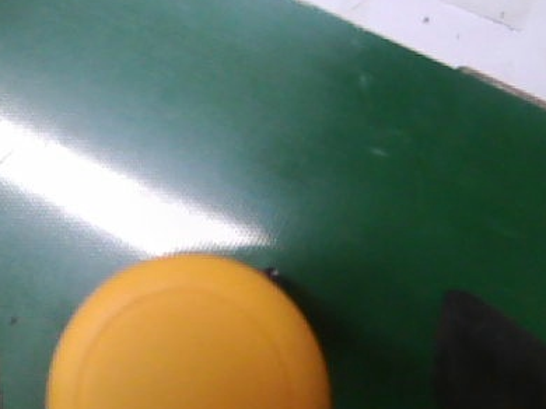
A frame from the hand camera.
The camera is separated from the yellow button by 112 mm.
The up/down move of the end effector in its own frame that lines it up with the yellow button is 2 mm down.
